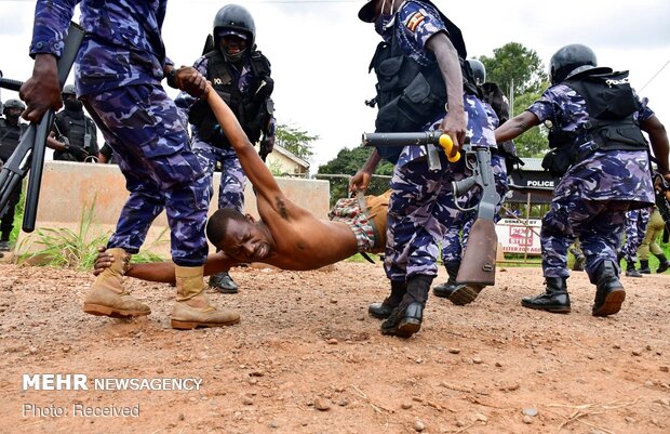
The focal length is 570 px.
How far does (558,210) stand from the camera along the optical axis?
4.16 m

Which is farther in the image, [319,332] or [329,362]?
[319,332]

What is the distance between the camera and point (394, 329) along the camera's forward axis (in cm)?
285

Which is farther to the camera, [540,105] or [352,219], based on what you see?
[540,105]

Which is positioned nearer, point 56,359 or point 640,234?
point 56,359

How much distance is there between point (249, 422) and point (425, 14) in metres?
2.11

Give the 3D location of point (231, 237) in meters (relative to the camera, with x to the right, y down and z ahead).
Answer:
(-0.51, 0.10, 2.81)

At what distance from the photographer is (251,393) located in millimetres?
2059

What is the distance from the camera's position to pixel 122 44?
266 centimetres

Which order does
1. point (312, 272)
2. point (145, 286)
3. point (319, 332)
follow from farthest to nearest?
point (312, 272), point (145, 286), point (319, 332)

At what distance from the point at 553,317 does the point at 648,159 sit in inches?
52.2

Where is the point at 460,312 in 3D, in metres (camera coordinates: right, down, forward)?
(0.85, 0.64, 3.85)

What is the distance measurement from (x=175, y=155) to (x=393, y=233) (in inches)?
49.5

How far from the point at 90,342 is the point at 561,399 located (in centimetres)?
208

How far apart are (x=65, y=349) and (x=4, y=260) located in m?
3.93

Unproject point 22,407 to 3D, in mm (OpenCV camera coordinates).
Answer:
(-1059, 644, 1938)

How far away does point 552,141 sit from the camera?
4227 millimetres

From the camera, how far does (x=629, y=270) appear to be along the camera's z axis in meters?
8.17

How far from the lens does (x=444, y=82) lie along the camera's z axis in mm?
2932

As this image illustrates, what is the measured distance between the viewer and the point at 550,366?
2.59m

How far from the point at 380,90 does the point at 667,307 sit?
324 centimetres

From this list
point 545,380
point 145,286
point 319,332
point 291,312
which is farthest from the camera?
point 145,286

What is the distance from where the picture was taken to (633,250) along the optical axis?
8133mm
